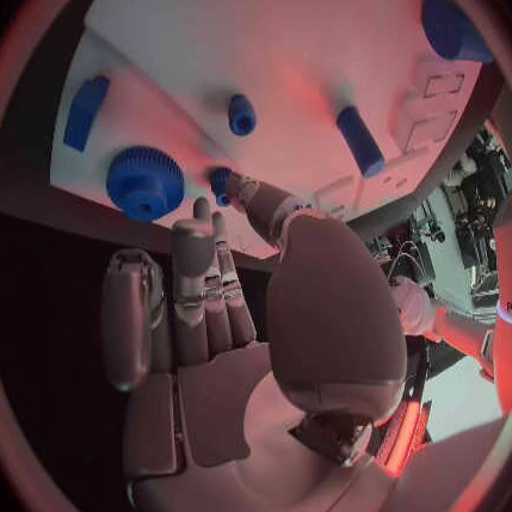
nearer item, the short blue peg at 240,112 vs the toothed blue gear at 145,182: short blue peg
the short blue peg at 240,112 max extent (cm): 1.8
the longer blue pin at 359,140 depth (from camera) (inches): 3.0
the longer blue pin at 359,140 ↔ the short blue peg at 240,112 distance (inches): 2.8
